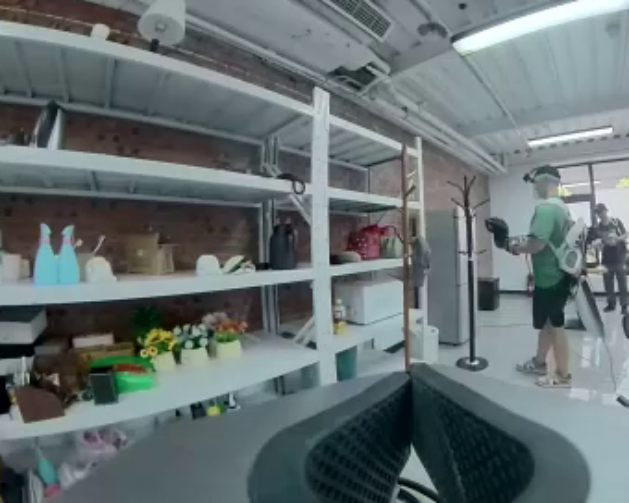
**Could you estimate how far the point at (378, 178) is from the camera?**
8.7 feet.

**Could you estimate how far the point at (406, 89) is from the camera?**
8.6 feet.

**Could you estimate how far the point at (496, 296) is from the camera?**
11.9 feet.

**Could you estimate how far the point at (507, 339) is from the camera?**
8.4 feet.

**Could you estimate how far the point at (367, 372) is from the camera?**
6.6 feet.

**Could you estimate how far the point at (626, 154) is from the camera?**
8.9 feet.

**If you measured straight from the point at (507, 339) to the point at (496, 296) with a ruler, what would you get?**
4.3 feet.

